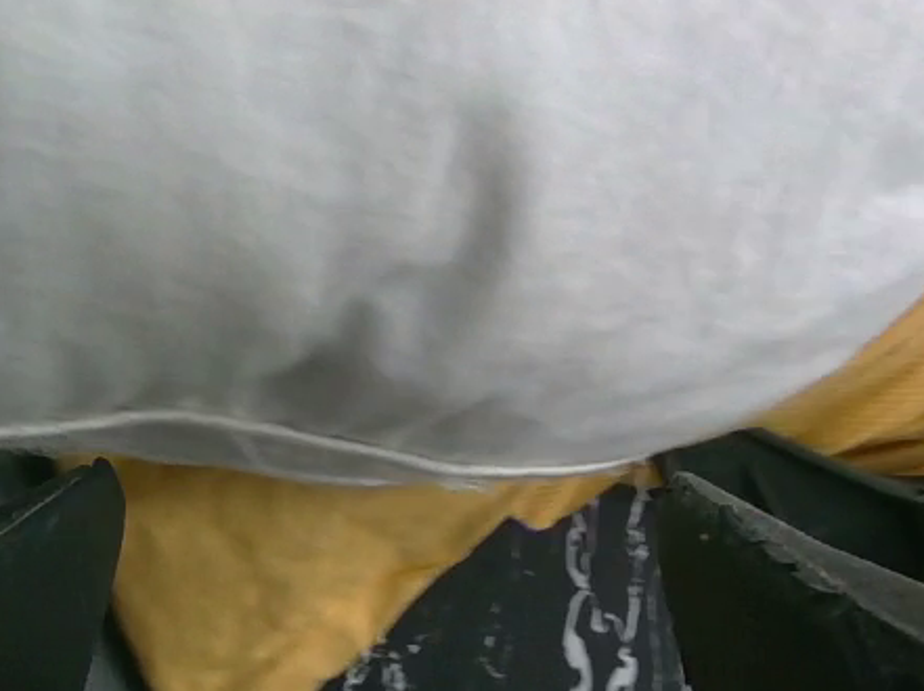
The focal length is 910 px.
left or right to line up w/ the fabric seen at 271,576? left
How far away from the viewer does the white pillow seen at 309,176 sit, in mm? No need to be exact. 112 millimeters
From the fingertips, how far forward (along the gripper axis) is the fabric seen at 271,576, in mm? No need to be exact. 37 millimeters
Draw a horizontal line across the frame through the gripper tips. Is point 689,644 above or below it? below
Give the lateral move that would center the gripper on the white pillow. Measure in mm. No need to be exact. left: 8 millimeters
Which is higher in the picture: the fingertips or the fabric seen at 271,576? the fingertips
